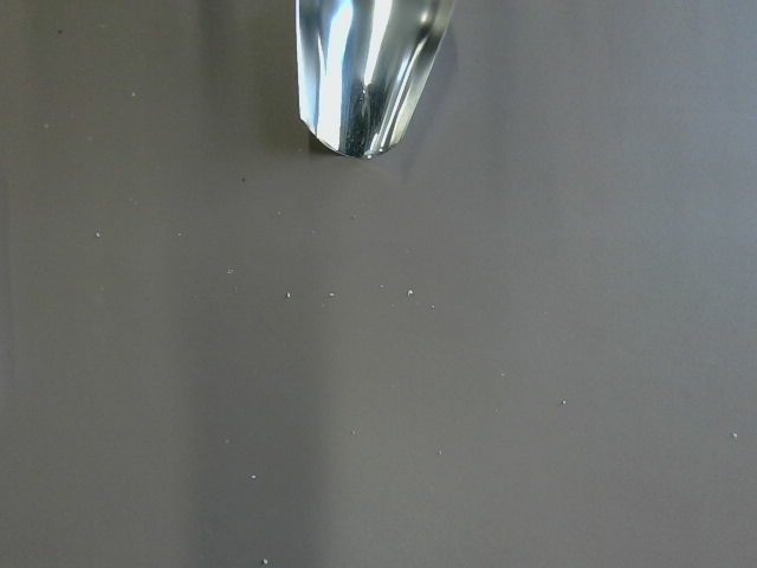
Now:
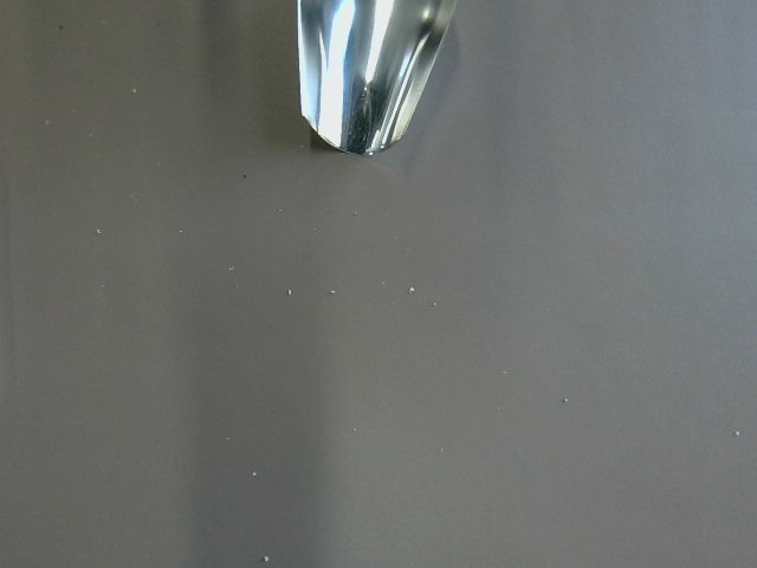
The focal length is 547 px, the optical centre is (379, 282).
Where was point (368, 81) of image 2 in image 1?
[366, 83]
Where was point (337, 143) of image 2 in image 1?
[336, 147]
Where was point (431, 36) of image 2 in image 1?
[429, 38]
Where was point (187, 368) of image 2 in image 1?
[186, 371]
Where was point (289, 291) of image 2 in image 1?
[288, 294]
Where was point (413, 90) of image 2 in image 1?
[411, 93]
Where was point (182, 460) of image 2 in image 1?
[182, 463]
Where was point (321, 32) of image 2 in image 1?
[319, 35]
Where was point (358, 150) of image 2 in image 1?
[357, 154]
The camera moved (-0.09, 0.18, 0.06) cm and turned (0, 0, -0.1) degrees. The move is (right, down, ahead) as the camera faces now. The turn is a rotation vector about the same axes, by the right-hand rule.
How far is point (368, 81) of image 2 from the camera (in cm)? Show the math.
Same point in image 1: (366, 83)
Lens distortion: small
Corrected for the turn = (366, 83) rotated by (0, 0, 0.1) degrees = (366, 83)
Disparity in x = 366 - 368 = -2 px, too small to triangulate
Depth by eye: about 34.6 cm
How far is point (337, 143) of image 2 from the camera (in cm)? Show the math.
Same point in image 1: (336, 147)
Lens distortion: small
Corrected for the turn = (336, 147) rotated by (0, 0, 0.1) degrees = (336, 147)
Disparity in y = 147 - 143 = 4 px, too small to triangulate
Depth by eye: about 35.8 cm
